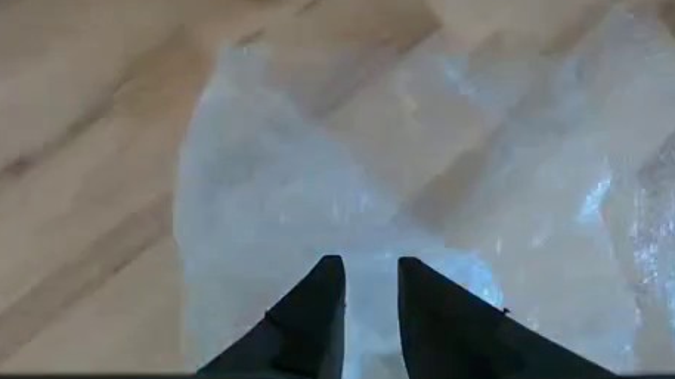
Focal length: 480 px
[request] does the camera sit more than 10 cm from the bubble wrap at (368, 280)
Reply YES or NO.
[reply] YES
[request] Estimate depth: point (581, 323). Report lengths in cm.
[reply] 29.3 cm
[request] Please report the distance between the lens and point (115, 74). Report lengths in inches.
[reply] 9.8 in
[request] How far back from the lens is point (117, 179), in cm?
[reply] 23.9 cm
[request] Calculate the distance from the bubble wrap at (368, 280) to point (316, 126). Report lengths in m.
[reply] 0.091 m
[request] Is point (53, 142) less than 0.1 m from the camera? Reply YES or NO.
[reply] NO
